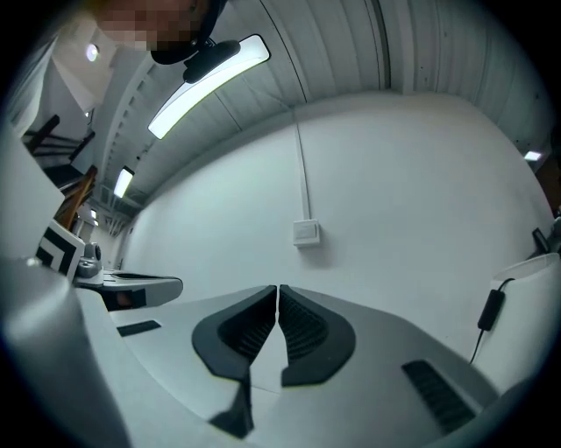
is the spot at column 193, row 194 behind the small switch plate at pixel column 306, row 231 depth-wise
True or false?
True.
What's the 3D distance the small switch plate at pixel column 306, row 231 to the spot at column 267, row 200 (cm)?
26.5
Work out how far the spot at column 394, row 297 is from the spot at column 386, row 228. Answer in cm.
21.2
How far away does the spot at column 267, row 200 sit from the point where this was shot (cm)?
60.8
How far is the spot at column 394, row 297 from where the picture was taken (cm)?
28.2
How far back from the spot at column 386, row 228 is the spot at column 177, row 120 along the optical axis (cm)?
36.5
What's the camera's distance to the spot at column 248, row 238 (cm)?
56.6
